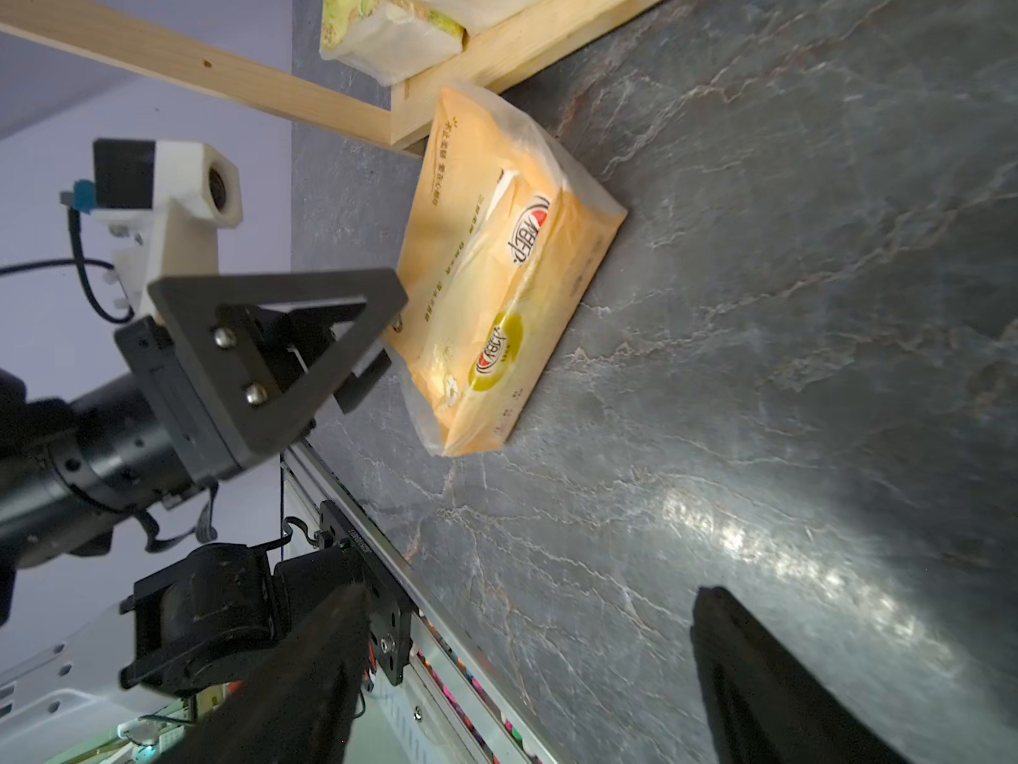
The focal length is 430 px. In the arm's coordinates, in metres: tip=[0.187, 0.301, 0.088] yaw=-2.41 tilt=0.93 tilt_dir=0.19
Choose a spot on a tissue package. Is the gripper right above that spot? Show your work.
Tissue package: at (512, 221)
Going straight down, the gripper lands at: (697, 527)
Gap right in the picture ≈ -0.056 m
Gap up in the picture ≈ 0.100 m
Picture right, in the arm's axes = (cos(yaw), sin(yaw)) = (cos(-2.41), sin(-2.41)) = (-0.744, -0.668)
Picture up, in the arm's axes = (-sin(yaw), cos(yaw)) = (0.668, -0.744)
Move = gap right * picture right + gap up * picture up = -0.056 * (-0.744, -0.668) + 0.100 * (0.668, -0.744) = (0.108, -0.037) m
Goal = tip + move = (0.187, 0.301) + (0.108, -0.037) = (0.295, 0.264) m
Length of the move = sqrt(0.108^2 + (-0.037)^2) = 0.114 m
Lined up (within 0.02 m)? 0.114 >= 0.02, so no
